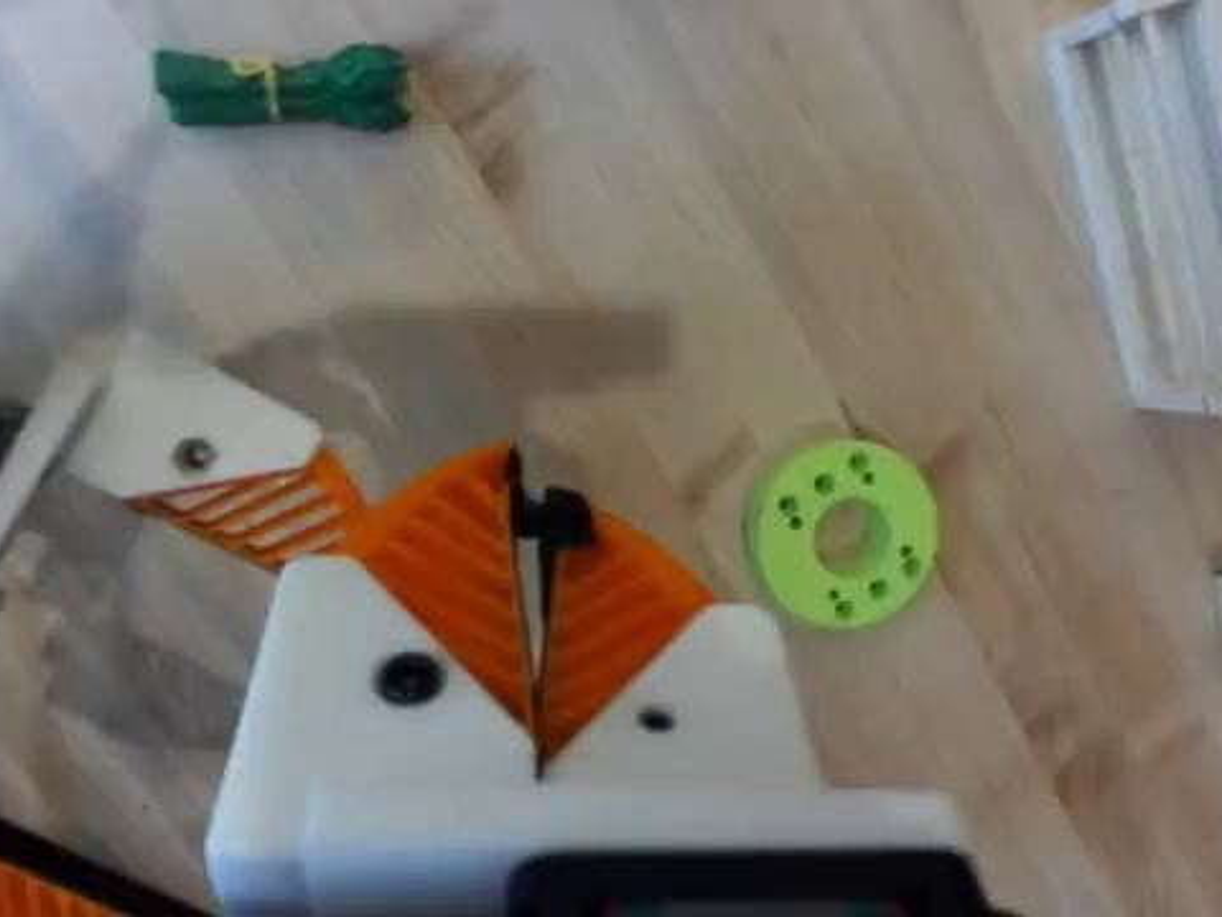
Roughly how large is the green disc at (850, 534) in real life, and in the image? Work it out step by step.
Real span ≈ 9.2 cm
Edges: (744, 534), (938, 534)
Span in the image = 938 - 744 = 194 px
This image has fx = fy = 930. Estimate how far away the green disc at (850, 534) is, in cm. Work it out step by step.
Depth = focal length * real span / span in the image = 930 * 9.2 / 194 = 44.1 cm
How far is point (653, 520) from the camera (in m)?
0.434
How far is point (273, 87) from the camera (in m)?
0.366
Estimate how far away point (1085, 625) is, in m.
0.473
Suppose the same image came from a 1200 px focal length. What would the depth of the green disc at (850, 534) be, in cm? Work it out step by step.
Depth = focal length * real span / span in the image = 1200 * 9.2 / 194 = 56.9 cm
